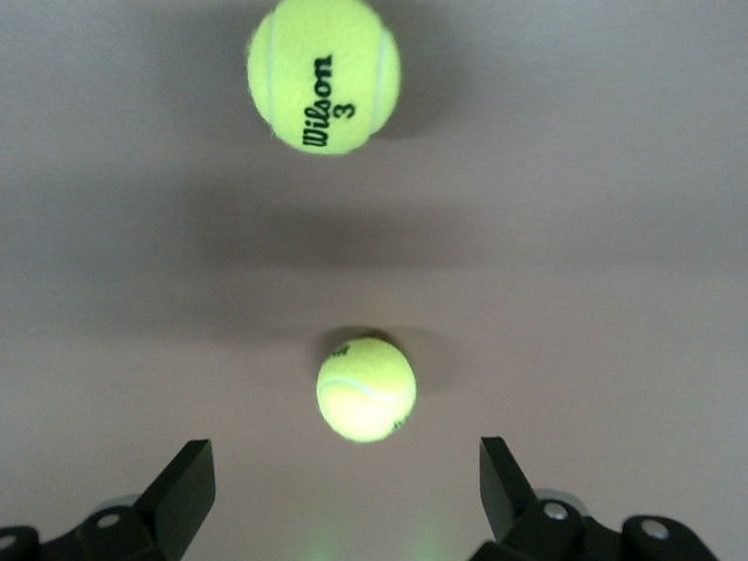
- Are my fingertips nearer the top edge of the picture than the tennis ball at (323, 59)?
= no
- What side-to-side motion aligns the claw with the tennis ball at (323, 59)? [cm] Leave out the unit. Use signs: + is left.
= 1.1
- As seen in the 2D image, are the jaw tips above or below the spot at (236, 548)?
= above
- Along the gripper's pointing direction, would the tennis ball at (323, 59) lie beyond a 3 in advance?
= no
